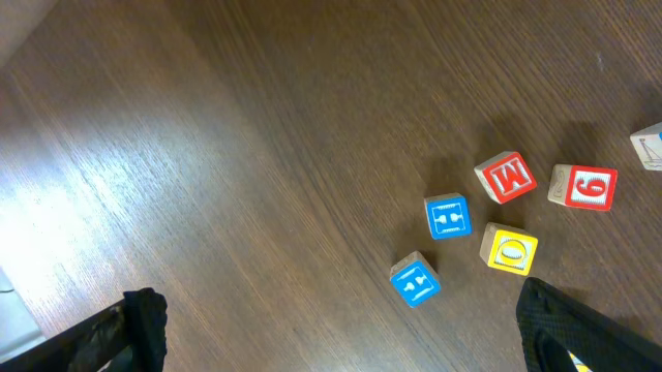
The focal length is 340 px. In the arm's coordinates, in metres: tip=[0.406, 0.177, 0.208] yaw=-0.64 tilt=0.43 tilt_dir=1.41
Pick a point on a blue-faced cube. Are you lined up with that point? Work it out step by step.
Blue-faced cube: pixel (447, 210)
Going straight down, the gripper lands at: (379, 206)
Offset right in the image ≈ 0.055 m
Offset up in the image ≈ 0.003 m
Image right, in the arm's axes = (cos(yaw), sin(yaw)) = (cos(-0.64), sin(-0.64)) = (0.802, -0.597)
Image up, in the arm's axes = (-sin(yaw), cos(yaw)) = (0.597, 0.802)
Move = offset right × image right + offset up × image up = 0.055 × (0.802, -0.597) + 0.003 × (0.597, 0.802) = (0.046, -0.030) m
Target = tip + move = (0.406, 0.177) + (0.046, -0.030) = (0.452, 0.147) m
Distance to move = √(0.046² + (-0.030)²) = 0.055 m
Lined up (within 0.02 m)? 0.055 ≥ 0.02, so no
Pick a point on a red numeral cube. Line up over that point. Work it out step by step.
Red numeral cube: pixel (582, 186)
Going straight down, the gripper lands at: (379, 206)
Offset right in the image ≈ 0.147 m
Offset up in the image ≈ 0.025 m
Image right, in the arm's axes = (cos(yaw), sin(yaw)) = (cos(-0.64), sin(-0.64)) = (0.802, -0.597)
Image up, in the arm's axes = (-sin(yaw), cos(yaw)) = (0.597, 0.802)
Move = offset right × image right + offset up × image up = 0.147 × (0.802, -0.597) + 0.025 × (0.597, 0.802) = (0.133, -0.068) m
Target = tip + move = (0.406, 0.177) + (0.133, -0.068) = (0.539, 0.109) m
Distance to move = √(0.133² + (-0.068)²) = 0.149 m
Lined up before moving (within 0.02 m)? 0.149 ≥ 0.02, so no
